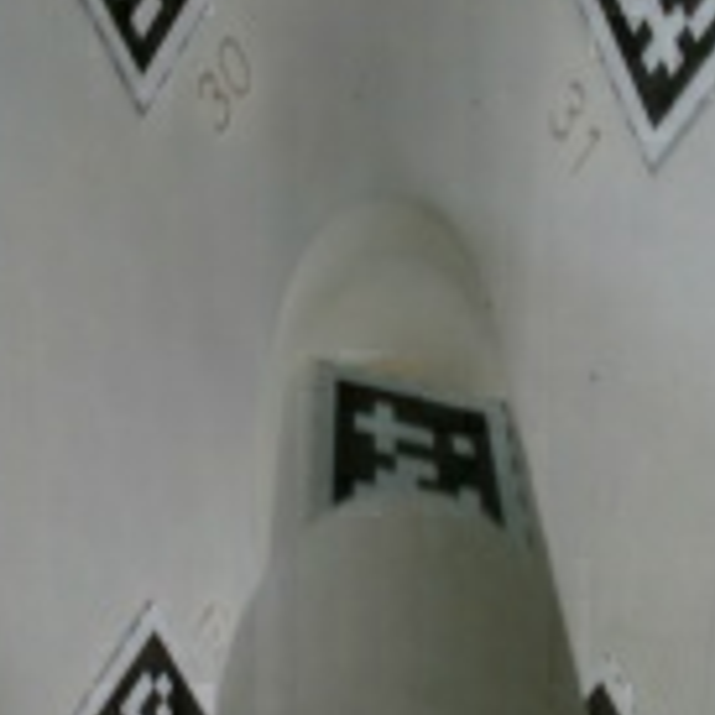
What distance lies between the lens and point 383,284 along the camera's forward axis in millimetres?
140

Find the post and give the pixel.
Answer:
[409, 581]

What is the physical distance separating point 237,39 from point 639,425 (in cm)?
8.3

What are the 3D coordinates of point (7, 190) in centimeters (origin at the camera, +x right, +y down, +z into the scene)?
(-6.3, -1.7, 14.9)

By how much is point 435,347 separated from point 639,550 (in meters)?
0.05

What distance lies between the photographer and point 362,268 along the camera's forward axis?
0.468 feet

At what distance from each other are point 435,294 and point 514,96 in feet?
0.08

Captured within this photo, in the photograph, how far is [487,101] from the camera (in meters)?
0.14

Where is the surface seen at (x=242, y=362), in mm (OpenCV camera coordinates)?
(-21, 1, 154)

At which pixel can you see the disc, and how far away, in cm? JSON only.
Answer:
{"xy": [383, 60], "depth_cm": 14.4}

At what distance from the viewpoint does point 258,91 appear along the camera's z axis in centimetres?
14.6

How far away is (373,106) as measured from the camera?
0.477 feet

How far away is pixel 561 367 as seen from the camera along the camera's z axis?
0.15 metres

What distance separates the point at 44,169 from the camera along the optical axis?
0.15m

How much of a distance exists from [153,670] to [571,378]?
88mm

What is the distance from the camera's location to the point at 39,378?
0.508ft
